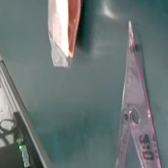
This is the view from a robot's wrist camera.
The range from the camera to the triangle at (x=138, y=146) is 0.163 m.
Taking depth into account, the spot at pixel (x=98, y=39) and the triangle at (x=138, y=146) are 0.084 m apart.
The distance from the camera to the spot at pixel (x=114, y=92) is 0.181 m.
